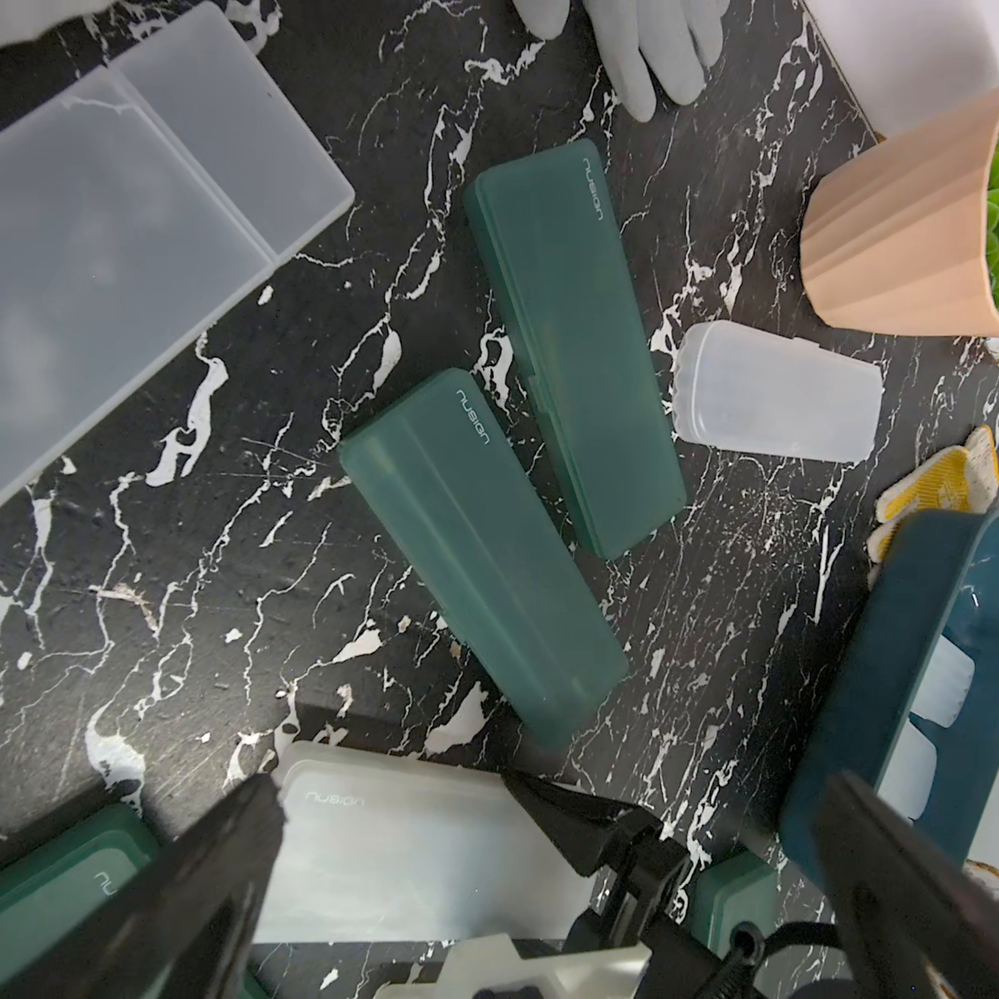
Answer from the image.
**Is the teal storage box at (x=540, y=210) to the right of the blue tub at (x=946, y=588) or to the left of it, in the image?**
Left

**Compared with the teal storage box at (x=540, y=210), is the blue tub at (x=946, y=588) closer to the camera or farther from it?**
Farther

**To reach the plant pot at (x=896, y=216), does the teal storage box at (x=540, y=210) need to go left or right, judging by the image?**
Right

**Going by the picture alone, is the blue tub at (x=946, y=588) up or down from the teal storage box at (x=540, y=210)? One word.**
Down

